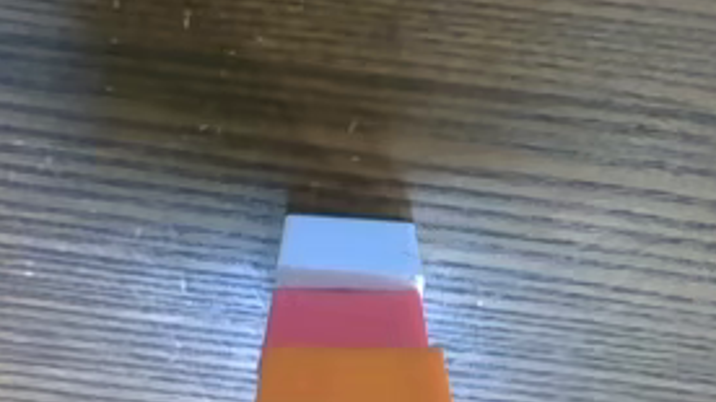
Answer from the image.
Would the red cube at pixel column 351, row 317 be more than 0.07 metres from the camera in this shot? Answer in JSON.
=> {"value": true}
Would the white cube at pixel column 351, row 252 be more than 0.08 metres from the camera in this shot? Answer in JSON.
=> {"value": true}
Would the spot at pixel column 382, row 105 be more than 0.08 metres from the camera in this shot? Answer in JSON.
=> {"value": true}
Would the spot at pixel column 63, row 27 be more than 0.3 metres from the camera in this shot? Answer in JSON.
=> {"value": false}
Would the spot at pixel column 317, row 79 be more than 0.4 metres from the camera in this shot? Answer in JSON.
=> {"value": false}
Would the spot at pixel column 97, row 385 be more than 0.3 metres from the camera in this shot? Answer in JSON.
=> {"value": false}
